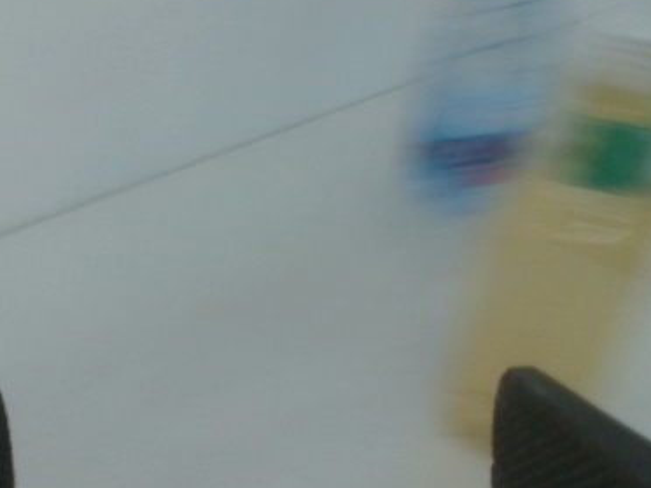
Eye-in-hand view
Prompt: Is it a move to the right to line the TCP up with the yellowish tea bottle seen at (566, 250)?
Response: Yes.

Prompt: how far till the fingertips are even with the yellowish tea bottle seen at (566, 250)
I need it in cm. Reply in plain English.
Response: Around 18.7 cm to go.

